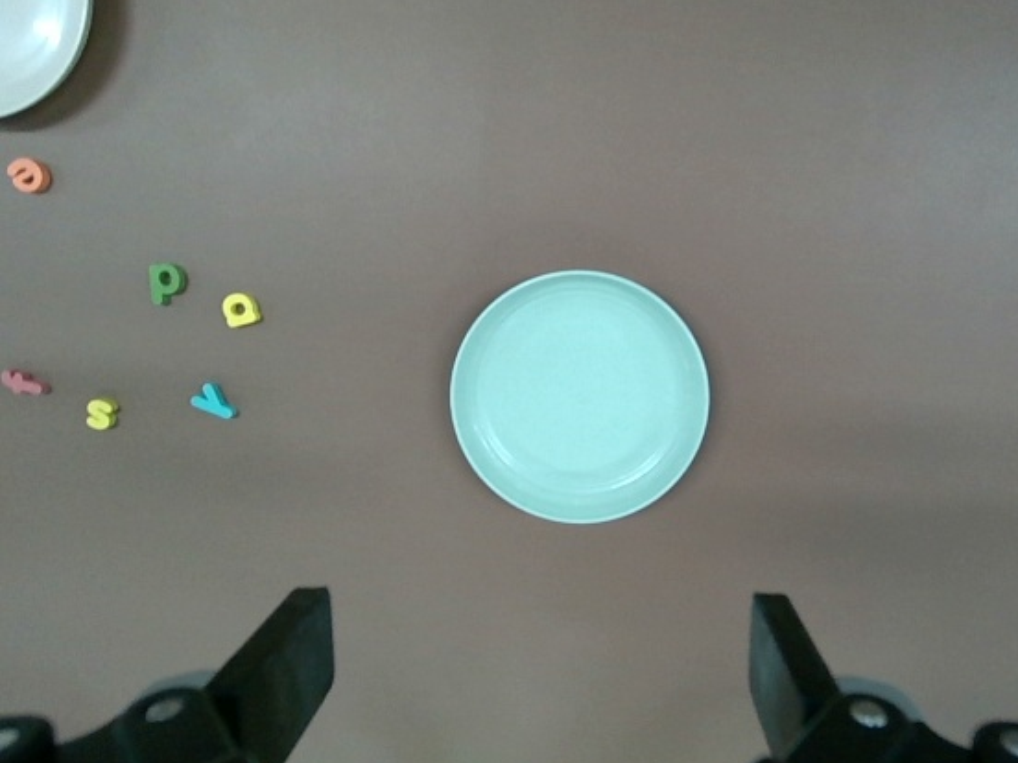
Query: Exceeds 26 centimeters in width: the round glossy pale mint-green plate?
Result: nope
